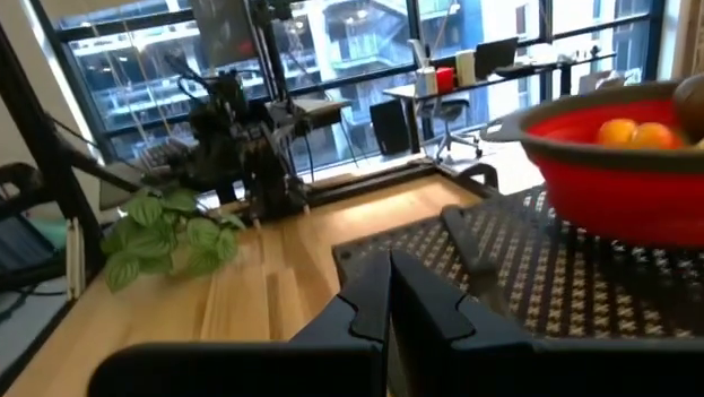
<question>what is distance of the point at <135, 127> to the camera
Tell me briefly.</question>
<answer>The distance between the lens and the point at <135, 127> is 361 centimeters.</answer>
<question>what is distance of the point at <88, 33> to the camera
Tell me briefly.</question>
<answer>The distance between the lens and the point at <88, 33> is 329 centimeters.</answer>
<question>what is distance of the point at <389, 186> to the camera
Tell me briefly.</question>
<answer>The distance between the lens and the point at <389, 186> is 84 centimeters.</answer>
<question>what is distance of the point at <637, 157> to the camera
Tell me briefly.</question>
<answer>The distance between the lens and the point at <637, 157> is 19 centimeters.</answer>
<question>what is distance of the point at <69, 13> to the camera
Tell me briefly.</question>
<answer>The distance between the lens and the point at <69, 13> is 308 centimeters.</answer>
